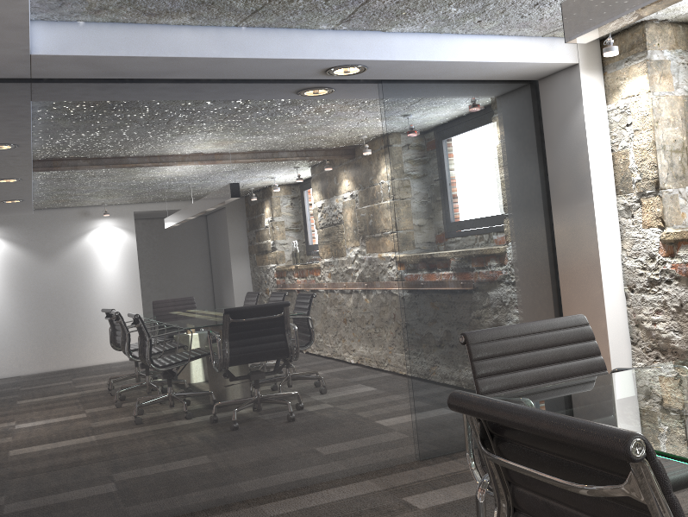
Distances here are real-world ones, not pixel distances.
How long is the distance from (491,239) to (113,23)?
224cm

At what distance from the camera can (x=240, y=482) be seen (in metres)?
3.69

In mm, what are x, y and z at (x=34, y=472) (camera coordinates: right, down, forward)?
(-1324, 914, 3365)

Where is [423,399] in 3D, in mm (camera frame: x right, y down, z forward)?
(422, 740, 4036)

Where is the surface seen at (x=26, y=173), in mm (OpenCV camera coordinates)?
(-1384, -370, 3394)

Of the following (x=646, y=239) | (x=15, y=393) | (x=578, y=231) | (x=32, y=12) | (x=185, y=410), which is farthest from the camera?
(x=578, y=231)

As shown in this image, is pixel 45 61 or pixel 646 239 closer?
pixel 45 61

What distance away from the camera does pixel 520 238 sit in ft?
14.1

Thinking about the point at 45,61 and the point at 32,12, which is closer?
the point at 32,12

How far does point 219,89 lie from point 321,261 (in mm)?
979

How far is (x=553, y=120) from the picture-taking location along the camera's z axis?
427 cm

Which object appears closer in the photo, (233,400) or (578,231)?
(233,400)

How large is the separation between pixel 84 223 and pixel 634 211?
2.75 meters

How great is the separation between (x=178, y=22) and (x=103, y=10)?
1.04 feet

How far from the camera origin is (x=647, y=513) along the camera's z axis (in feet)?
3.48

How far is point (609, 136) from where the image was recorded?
4.08m

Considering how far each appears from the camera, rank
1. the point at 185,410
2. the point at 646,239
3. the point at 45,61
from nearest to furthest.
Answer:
the point at 45,61 → the point at 185,410 → the point at 646,239

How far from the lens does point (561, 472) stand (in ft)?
4.00

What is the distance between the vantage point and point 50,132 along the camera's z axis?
3.43 metres

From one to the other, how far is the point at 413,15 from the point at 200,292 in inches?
63.4

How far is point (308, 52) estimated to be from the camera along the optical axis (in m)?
3.46

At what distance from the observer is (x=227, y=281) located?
146 inches

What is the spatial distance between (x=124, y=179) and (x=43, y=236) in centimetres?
43
